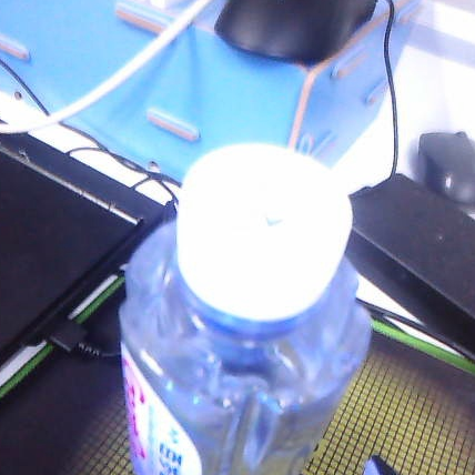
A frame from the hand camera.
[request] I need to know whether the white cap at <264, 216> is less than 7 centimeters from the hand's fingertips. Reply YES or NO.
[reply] YES
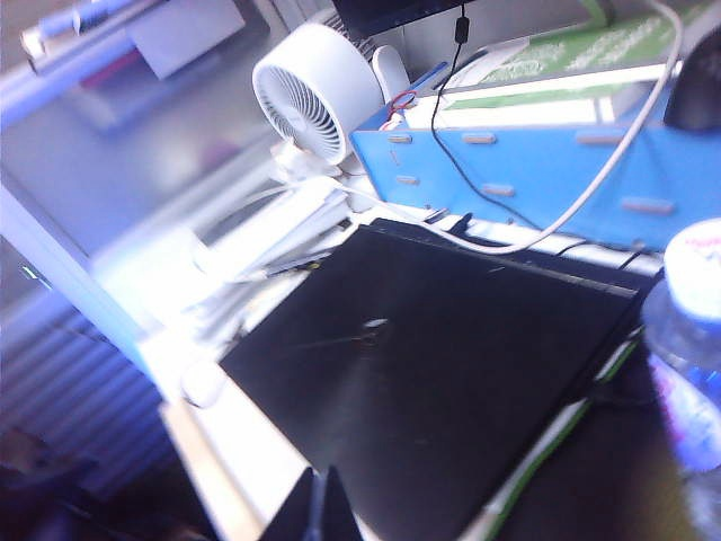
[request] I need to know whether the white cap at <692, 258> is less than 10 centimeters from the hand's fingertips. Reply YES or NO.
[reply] NO
